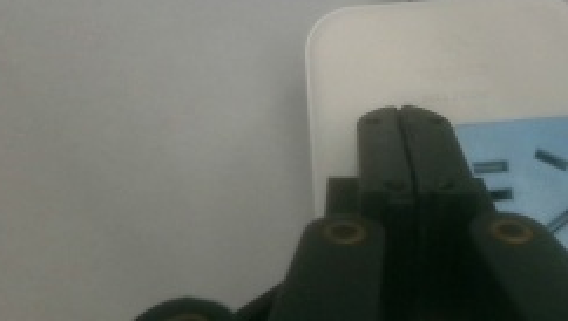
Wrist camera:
Depth reading at the blue socket panel at pixel <548, 186>? [centimeters] Answer in JSON. -> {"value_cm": 10.9}
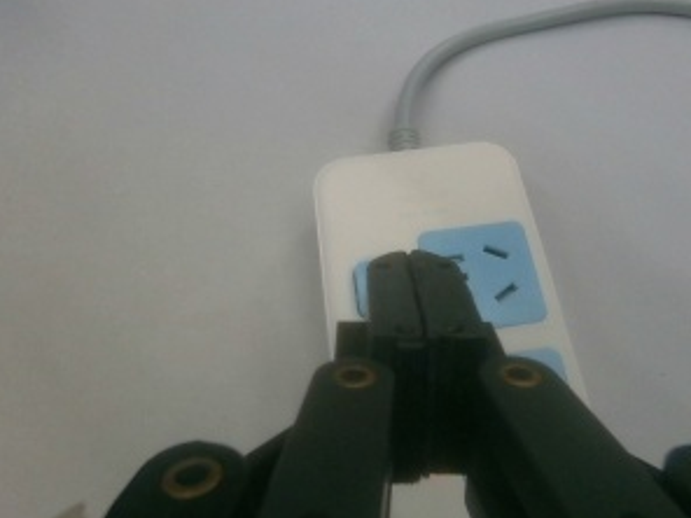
Depth reading at the power strip at pixel <430, 190>? [centimeters] Answer in JSON. -> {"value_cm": 16.8}
